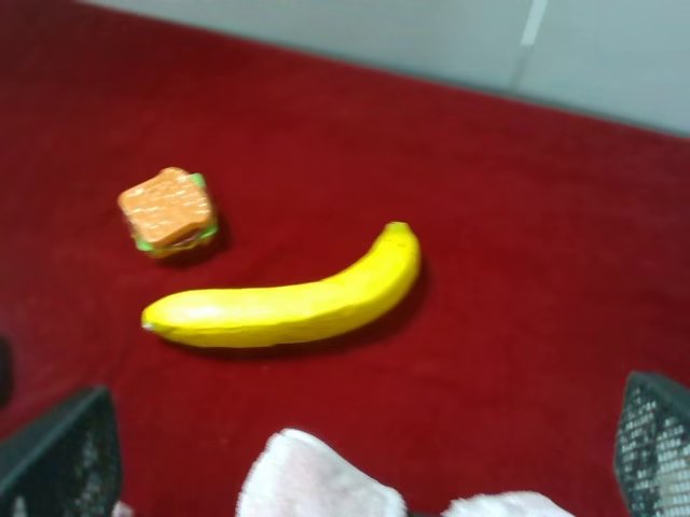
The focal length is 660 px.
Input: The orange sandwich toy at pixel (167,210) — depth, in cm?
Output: 44.7cm
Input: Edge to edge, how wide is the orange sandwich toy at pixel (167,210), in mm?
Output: 57mm
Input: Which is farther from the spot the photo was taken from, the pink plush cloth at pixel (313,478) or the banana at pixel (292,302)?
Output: the banana
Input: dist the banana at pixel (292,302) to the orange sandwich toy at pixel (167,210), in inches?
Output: 4.5in
